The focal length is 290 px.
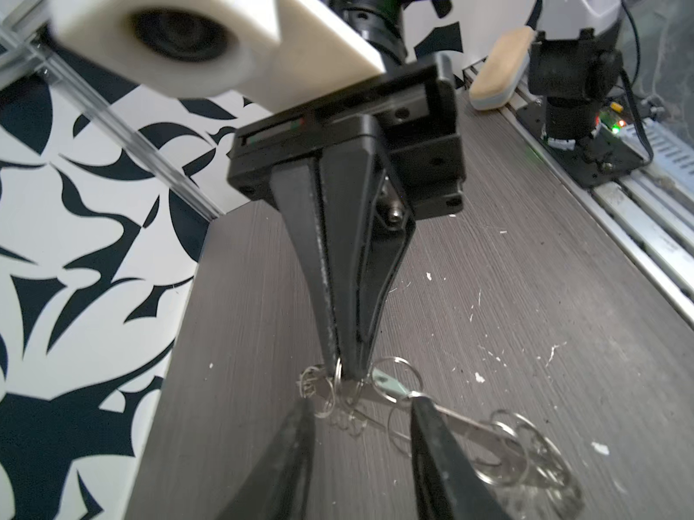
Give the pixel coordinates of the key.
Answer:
[387,382]

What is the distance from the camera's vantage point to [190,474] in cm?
41.7

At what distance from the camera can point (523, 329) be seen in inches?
12.51

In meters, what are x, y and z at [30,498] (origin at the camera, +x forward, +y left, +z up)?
(0.391, 0.391, -0.276)

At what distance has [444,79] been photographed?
0.321ft

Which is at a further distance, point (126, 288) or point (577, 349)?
point (126, 288)

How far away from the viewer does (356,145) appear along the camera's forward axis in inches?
4.03

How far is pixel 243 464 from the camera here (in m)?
0.388

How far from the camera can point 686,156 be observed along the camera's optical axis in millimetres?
326

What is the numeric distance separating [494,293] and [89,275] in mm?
654

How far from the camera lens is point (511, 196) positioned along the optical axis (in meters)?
0.411

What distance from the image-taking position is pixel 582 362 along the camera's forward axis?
0.915 feet

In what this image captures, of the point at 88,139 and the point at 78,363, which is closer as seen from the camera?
the point at 78,363

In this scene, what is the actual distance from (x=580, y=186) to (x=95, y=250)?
789 millimetres

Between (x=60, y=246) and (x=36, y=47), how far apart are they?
1.118 ft

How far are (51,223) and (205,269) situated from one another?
25.5cm

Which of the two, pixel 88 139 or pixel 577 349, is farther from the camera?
pixel 88 139

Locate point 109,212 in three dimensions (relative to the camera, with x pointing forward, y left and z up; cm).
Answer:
(59.2, 46.8, 9.0)
